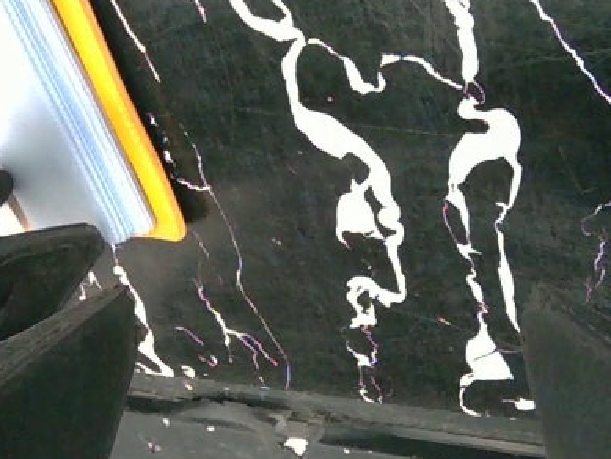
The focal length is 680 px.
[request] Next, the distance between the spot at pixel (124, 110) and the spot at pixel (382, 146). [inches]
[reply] about 3.4 inches
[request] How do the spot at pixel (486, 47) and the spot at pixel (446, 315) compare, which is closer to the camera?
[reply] the spot at pixel (486, 47)
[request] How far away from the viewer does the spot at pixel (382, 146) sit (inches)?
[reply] about 7.4 inches
